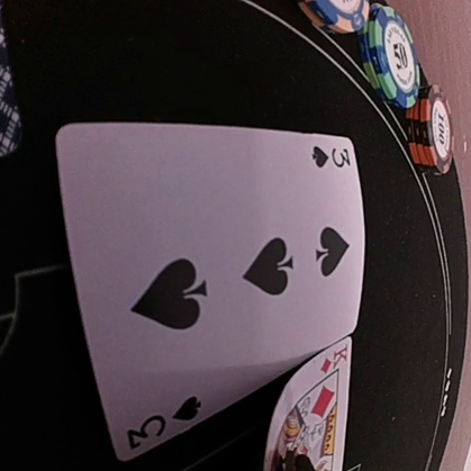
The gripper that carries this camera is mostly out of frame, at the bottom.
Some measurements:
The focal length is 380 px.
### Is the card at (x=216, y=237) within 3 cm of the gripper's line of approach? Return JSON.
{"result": false}

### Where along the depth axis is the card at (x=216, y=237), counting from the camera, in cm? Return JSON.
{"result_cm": 7.6}

